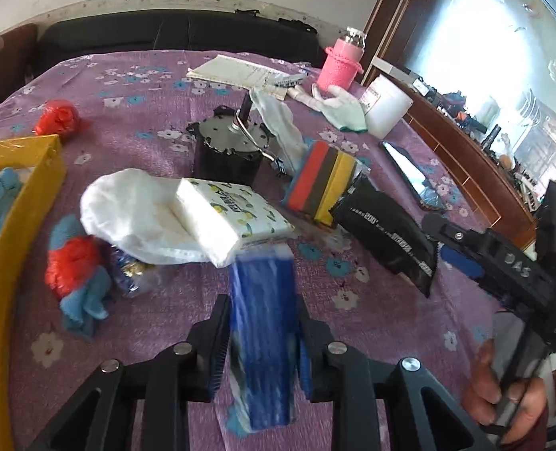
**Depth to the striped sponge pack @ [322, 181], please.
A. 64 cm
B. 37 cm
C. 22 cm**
C

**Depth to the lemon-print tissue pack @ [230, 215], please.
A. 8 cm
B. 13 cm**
B

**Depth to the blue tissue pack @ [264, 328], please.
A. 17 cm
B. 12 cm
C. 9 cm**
C

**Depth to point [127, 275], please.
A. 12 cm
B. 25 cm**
A

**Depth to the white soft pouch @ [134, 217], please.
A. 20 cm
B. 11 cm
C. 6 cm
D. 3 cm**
B

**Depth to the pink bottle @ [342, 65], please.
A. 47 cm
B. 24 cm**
A

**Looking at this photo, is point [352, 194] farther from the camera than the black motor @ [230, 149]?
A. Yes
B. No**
A

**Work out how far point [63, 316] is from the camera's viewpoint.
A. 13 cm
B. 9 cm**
B

